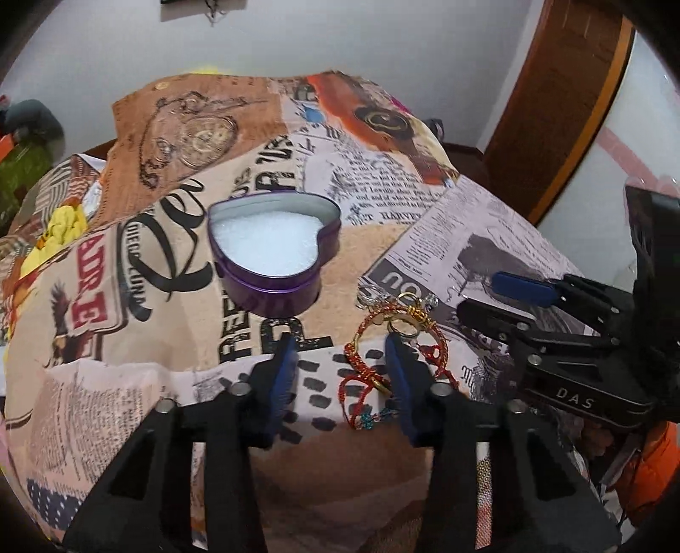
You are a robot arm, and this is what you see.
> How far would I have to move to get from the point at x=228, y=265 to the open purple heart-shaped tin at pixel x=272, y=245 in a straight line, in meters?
0.035 m
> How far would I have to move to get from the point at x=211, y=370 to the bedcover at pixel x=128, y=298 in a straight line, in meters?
0.109 m
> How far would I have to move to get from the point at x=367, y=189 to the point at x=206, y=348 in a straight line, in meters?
0.212 m
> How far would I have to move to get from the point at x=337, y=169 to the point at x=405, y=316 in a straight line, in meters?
0.187 m
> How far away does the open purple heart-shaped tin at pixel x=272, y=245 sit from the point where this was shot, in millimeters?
168 mm
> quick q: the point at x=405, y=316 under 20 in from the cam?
yes
